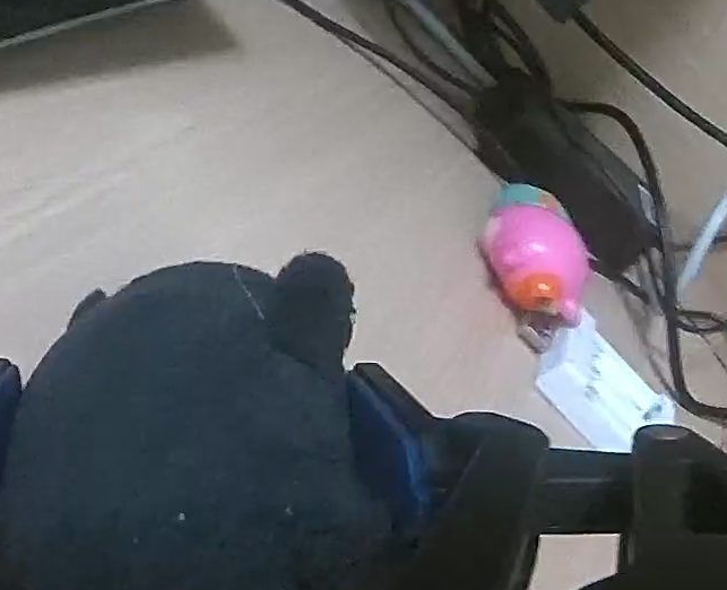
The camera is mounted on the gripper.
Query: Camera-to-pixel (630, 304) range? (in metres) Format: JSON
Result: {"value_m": 0.439}
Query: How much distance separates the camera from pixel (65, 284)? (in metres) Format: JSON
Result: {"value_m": 0.205}
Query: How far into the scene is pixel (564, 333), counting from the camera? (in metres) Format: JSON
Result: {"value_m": 0.340}
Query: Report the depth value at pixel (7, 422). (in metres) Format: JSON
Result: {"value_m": 0.110}
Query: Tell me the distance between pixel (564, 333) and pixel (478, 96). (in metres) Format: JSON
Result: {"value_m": 0.137}
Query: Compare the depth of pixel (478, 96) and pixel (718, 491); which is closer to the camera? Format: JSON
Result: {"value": "pixel (718, 491)"}
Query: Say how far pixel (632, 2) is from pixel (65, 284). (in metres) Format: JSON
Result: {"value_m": 0.355}
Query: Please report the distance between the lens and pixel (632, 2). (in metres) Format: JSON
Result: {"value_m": 0.429}
